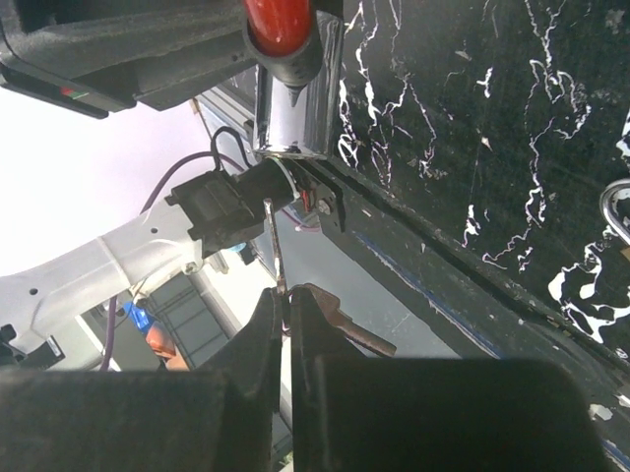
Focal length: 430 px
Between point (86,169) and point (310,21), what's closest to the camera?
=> Point (310,21)
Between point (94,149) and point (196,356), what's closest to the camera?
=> Point (94,149)
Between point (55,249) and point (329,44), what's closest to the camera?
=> Point (329,44)
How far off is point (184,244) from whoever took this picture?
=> Approximately 17.1 inches
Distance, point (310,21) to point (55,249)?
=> Approximately 31.2 inches
